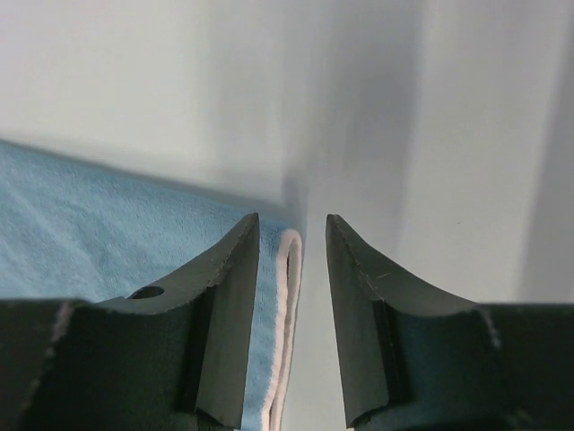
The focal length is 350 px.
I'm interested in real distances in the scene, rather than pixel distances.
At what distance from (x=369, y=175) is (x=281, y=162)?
0.04m

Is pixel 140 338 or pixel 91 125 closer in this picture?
pixel 140 338

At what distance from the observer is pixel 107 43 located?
18.7 centimetres

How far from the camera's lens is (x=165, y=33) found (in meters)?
0.17

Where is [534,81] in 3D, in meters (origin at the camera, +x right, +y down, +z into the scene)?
(0.090, -0.050, 0.129)

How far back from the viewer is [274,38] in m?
0.16

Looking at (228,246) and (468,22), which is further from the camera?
(468,22)

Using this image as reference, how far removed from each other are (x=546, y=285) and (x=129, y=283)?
207 millimetres

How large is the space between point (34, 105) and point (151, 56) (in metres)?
0.10

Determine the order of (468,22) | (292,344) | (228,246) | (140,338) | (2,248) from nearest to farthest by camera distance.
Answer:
(140,338)
(228,246)
(468,22)
(292,344)
(2,248)

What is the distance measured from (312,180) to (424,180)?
0.05 meters

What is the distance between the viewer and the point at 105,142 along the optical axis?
0.21 meters

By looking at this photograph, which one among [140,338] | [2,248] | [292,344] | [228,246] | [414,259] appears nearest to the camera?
[140,338]

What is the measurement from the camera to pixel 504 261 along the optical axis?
0.15 m

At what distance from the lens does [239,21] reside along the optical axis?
0.16 metres

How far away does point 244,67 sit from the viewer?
6.50 inches

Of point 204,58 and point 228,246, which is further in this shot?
point 204,58

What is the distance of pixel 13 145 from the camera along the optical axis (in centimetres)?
23.3

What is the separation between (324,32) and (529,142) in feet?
0.31

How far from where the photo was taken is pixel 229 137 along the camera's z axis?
17.8 centimetres

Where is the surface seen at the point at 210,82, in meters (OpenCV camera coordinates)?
(-0.040, -0.067, 0.173)

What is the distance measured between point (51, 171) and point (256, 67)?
0.481ft

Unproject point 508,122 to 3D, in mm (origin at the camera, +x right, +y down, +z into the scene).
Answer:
(85, -37, 135)
